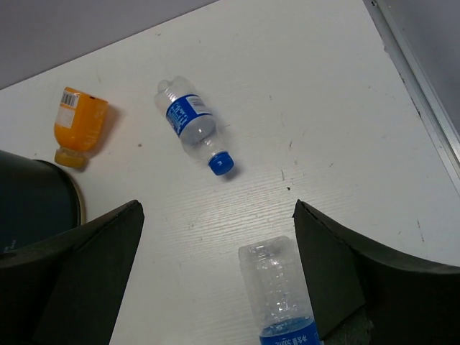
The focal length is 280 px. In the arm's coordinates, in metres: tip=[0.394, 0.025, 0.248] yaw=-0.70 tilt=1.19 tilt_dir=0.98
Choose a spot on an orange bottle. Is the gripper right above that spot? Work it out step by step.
Orange bottle: pixel (77, 122)
Spot straight below the gripper: (271, 239)
Gap right in the image: about -0.272 m
Gap up in the image: about 0.167 m
Image right, in the arm's axes = (cos(yaw), sin(yaw)) = (cos(-0.70), sin(-0.70)) = (0.765, -0.644)
Image up, in the arm's axes = (-sin(yaw), cos(yaw)) = (0.644, 0.765)
Move = gap right * image right + gap up * image up = -0.272 * (0.765, -0.644) + 0.167 * (0.644, 0.765) = (-0.101, 0.303) m
Goal = tip + move = (0.394, 0.025) + (-0.101, 0.303) = (0.293, 0.328) m
Length of the move = sqrt((-0.101)^2 + 0.303^2) = 0.319 m
Lined up (within 0.02 m)? 0.319 >= 0.02, so no
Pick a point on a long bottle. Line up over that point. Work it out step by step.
Long bottle: pixel (280, 295)
Spot straight below the gripper: (271, 239)
Gap right in the image: about 0.009 m
Gap up in the image: about -0.066 m
Image right, in the arm's axes = (cos(yaw), sin(yaw)) = (cos(-0.70), sin(-0.70)) = (0.765, -0.644)
Image up, in the arm's axes = (-sin(yaw), cos(yaw)) = (0.644, 0.765)
Move = gap right * image right + gap up * image up = 0.009 * (0.765, -0.644) + (-0.066) * (0.644, 0.765) = (-0.036, -0.056) m
Goal = tip + move = (0.394, 0.025) + (-0.036, -0.056) = (0.358, -0.031) m
Length of the move = sqrt((-0.036)^2 + (-0.056)^2) = 0.067 m
Lined up before the move (within 0.02 m)? 0.067 >= 0.02, so no
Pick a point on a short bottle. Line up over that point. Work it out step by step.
Short bottle: pixel (192, 122)
Spot straight below the gripper: (271, 239)
Gap right in the image: about -0.090 m
Gap up in the image: about 0.146 m
Image right, in the arm's axes = (cos(yaw), sin(yaw)) = (cos(-0.70), sin(-0.70)) = (0.765, -0.644)
Image up, in the arm's axes = (-sin(yaw), cos(yaw)) = (0.644, 0.765)
Move = gap right * image right + gap up * image up = -0.090 * (0.765, -0.644) + 0.146 * (0.644, 0.765) = (0.025, 0.170) m
Goal = tip + move = (0.394, 0.025) + (0.025, 0.170) = (0.419, 0.195) m
Length of the move = sqrt(0.025^2 + 0.170^2) = 0.172 m
Lined up before the move (within 0.02 m)? 0.172 >= 0.02, so no
